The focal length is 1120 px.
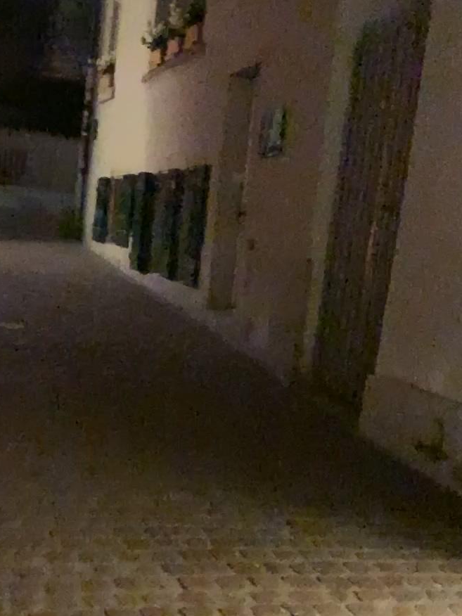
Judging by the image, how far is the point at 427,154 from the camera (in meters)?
5.13

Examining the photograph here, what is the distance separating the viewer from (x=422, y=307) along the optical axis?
5.02 metres

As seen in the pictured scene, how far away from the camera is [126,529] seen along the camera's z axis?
3777 mm

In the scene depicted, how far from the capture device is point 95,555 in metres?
3.50

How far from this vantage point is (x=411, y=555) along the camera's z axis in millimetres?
3815

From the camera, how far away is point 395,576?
3598mm
